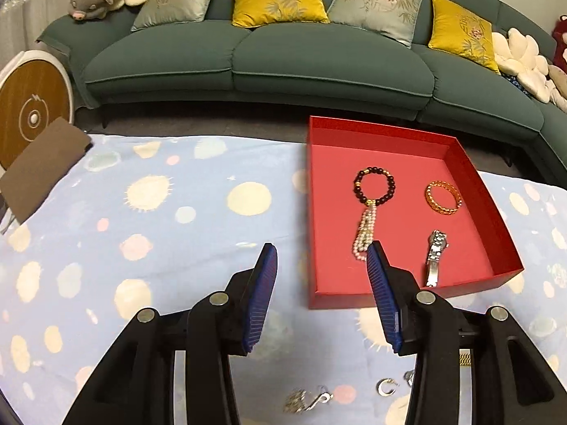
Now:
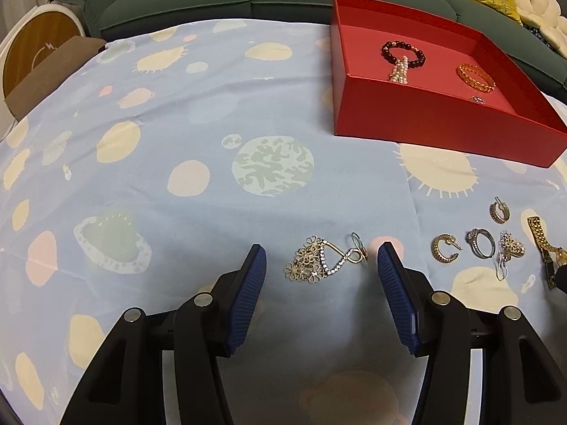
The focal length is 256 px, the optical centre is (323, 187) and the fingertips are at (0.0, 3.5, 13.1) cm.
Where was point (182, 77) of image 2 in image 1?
[173, 227]
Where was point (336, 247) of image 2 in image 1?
[311, 394]
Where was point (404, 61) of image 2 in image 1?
[372, 208]
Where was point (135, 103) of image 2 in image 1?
[137, 256]
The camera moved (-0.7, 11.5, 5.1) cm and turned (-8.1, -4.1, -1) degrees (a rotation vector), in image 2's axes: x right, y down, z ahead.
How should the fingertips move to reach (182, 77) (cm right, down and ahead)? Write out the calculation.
In image 1: (173, 227)
Lens distortion: too large to triangulate
Depth ~ 20.7 cm
Right of the camera ~ -13.9 cm
Down from the camera ~ -10.9 cm
Offset = (right, down, depth) - fingertips = (-13.9, -10.9, 20.7) - (0.0, 3.5, 13.1) = (-13.9, -14.4, 7.6) cm
Would the fingertips close on that exact spot? no
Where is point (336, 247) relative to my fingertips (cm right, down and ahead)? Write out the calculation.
In image 1: (311, 394)
Lens distortion: too large to triangulate
Depth ~ 13.1 cm
Right of the camera = (x - centre x) * depth / focal length = (336 - 323) * 13.1 / 256 = 0.7 cm
Down from the camera = (y - centre y) * depth / focal length = (247 - 187) * 13.1 / 256 = 3.1 cm
Offset = (right, down, depth) - fingertips = (0.7, 3.1, 13.1) - (0.0, 3.5, 13.1) = (0.7, -0.4, 0.0) cm
Would the fingertips close on that exact spot? yes
